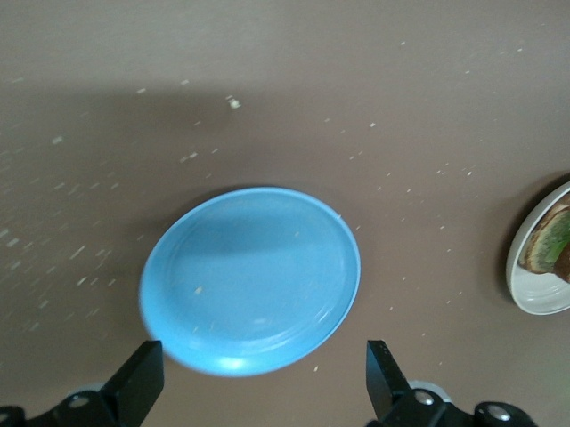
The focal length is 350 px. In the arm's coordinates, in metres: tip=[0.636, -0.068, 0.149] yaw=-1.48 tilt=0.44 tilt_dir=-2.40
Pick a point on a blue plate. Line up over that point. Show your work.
Blue plate: pixel (251, 277)
Where the gripper would land: (227, 219)
Offset right in the picture ≈ 0.017 m
Offset up in the picture ≈ -0.065 m
Picture right, in the arm's axes = (cos(yaw), sin(yaw)) = (cos(-1.48), sin(-1.48)) = (0.091, -0.996)
Picture up, in the arm's axes = (-sin(yaw), cos(yaw)) = (0.996, 0.091)
Move = offset right × picture right + offset up × picture up = 0.017 × (0.091, -0.996) + (-0.065) × (0.996, 0.091) = (-0.063, -0.023) m
Target = tip + move = (0.636, -0.068) + (-0.063, -0.023) = (0.573, -0.091) m
Distance to move = √((-0.063)² + (-0.023)²) = 0.067 m
Lined up before the move (within 0.02 m)? 0.067 ≥ 0.02, so no
